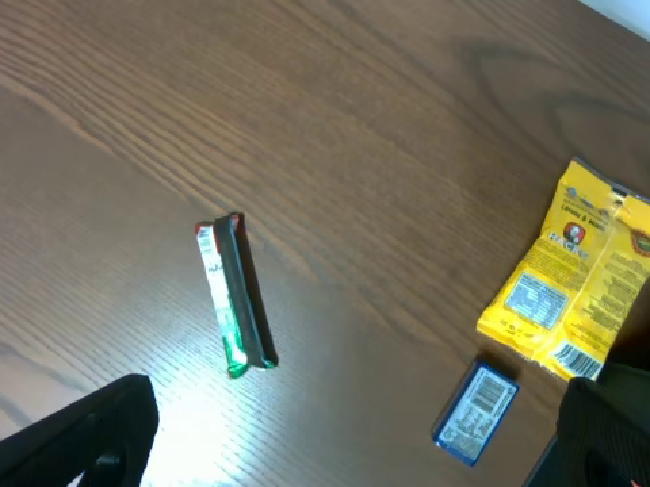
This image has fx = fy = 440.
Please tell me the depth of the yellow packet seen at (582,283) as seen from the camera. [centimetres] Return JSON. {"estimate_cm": 35}
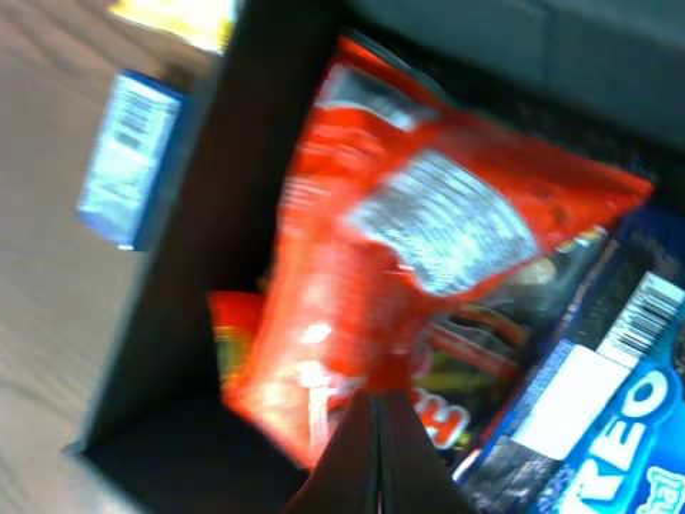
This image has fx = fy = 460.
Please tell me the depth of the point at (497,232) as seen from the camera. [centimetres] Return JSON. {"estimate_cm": 12}
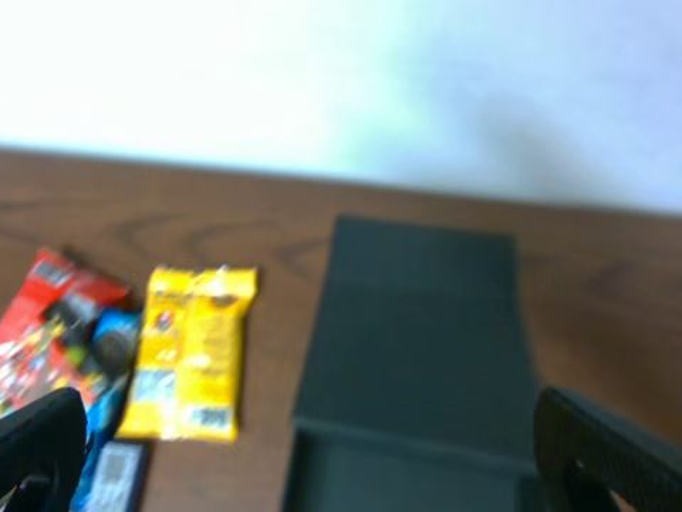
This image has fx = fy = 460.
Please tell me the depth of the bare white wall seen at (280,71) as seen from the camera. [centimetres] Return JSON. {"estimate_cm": 46}
